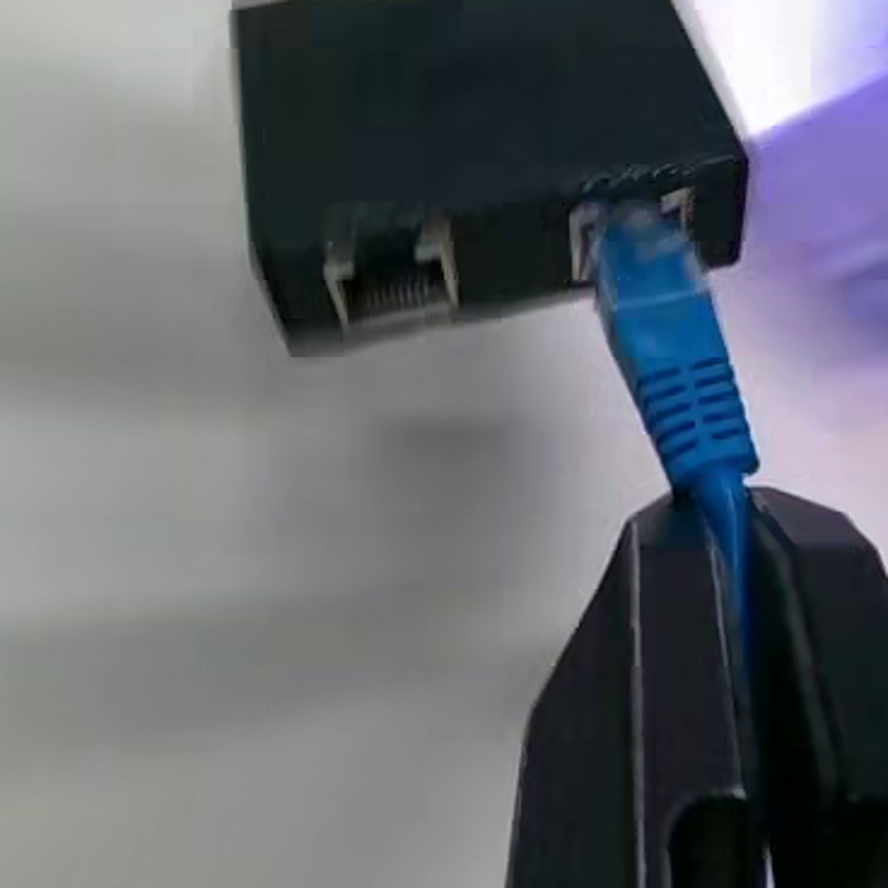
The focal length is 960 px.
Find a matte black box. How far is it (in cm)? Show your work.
Pixel: (437, 117)
Edges: (248, 181), (718, 96)
Size in the image = sqrt((718 - 248)**2 + (181 - 96)**2) = 478 px
Actual size ~ 5.2 cm
Depth = focal length * actual size / size in the image = 960 * 5.2 / 478 = 10.4 cm
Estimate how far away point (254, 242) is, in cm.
9.5
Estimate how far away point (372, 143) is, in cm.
10.2
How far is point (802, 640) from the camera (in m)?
0.068
